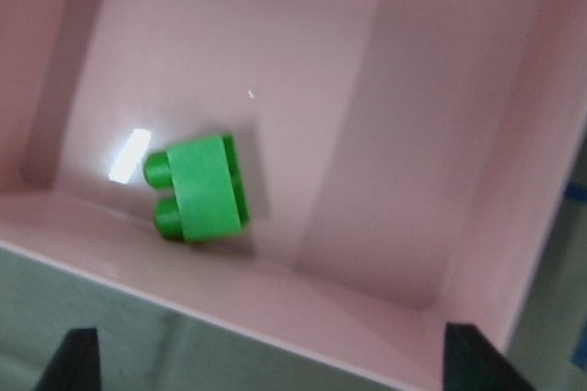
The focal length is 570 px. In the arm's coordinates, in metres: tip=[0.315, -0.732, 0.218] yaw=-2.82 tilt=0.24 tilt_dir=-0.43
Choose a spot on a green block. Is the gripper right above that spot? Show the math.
Green block: pixel (205, 209)
Going straight down, the gripper lands at: (304, 238)
Gap right in the image ≈ -0.060 m
Gap up in the image ≈ 0.022 m
Image right, in the arm's axes = (cos(yaw), sin(yaw)) = (cos(-2.82), sin(-2.82)) = (-0.949, -0.316)
Image up, in the arm's axes = (-sin(yaw), cos(yaw)) = (0.316, -0.949)
Move = gap right · image right + gap up · image up = -0.060 · (-0.949, -0.316) + 0.022 · (0.316, -0.949) = (0.064, -0.002) m
Goal = tip + move = (0.315, -0.732) + (0.064, -0.002) = (0.379, -0.734) m
Length of the move = √(0.064² + (-0.002)²) = 0.064 m
Lined up (within 0.02 m)? 0.064 ≥ 0.02, so no
